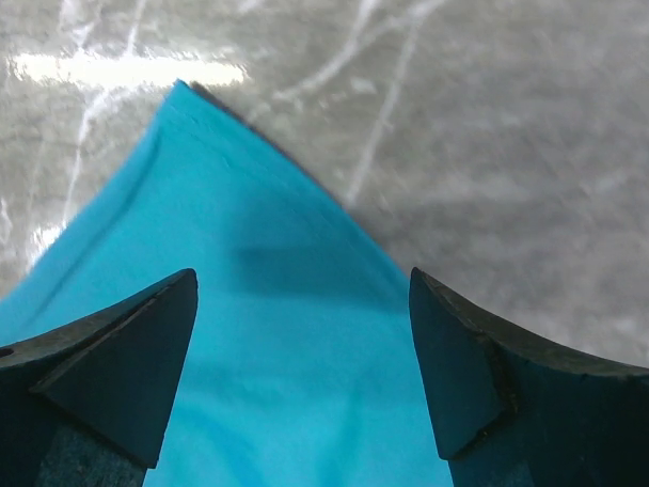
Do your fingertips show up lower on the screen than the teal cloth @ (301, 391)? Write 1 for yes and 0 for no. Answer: 0
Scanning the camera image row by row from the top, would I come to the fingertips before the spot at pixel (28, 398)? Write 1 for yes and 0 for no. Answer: 1
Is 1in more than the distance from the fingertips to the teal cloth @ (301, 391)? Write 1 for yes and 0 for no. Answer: 0
